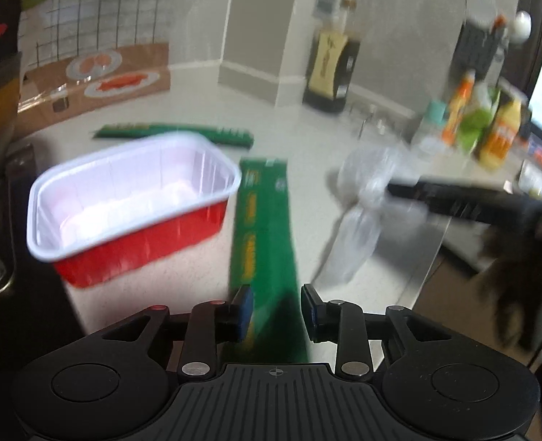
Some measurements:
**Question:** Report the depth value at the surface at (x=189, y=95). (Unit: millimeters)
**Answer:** around 507 millimeters

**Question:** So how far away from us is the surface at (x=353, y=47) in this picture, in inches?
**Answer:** around 17.4 inches

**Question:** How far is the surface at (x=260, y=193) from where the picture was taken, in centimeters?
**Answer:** around 26.8 centimeters

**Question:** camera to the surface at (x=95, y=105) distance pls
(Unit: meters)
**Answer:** around 0.405 meters

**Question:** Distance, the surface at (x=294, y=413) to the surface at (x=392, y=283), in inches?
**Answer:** around 8.0 inches

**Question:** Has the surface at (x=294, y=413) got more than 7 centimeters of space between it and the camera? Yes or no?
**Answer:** no

